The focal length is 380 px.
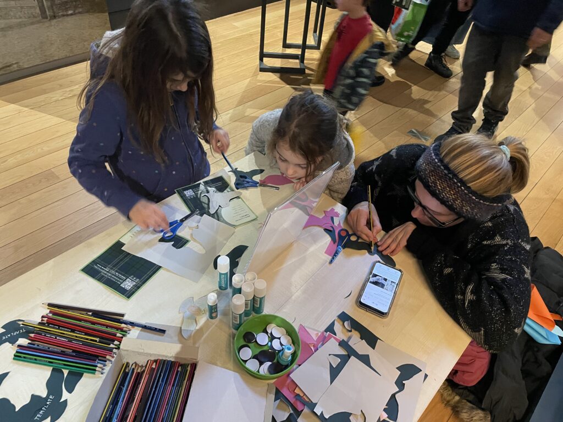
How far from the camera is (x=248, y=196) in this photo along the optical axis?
1.20 meters

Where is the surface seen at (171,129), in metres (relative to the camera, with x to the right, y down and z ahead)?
(-0.33, -0.25, 1.16)

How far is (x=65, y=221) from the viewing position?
75.0 inches

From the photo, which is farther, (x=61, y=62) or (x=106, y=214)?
(x=61, y=62)

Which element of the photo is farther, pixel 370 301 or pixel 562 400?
pixel 562 400

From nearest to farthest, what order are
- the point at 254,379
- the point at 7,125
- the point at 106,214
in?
1. the point at 254,379
2. the point at 106,214
3. the point at 7,125

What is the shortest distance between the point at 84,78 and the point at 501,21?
8.81 feet

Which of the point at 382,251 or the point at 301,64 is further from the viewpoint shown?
the point at 301,64

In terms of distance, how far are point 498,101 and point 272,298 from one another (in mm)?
2276

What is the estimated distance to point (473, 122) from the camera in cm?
262

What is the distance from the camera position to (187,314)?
887 millimetres

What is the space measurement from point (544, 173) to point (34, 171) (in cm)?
319

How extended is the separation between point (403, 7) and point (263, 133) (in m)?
1.98

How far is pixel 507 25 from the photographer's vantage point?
80.3 inches

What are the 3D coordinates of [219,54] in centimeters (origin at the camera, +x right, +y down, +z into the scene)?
(-52, -132, 322)

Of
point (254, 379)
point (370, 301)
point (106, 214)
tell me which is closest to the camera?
point (254, 379)

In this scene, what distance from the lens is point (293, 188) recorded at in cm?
125

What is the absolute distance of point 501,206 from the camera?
107 centimetres

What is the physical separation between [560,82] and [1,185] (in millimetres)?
4475

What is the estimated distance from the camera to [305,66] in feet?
10.8

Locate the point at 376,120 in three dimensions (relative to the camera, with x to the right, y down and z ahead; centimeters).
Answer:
(70, -67, 284)

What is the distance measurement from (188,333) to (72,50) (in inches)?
111

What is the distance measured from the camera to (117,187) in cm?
107
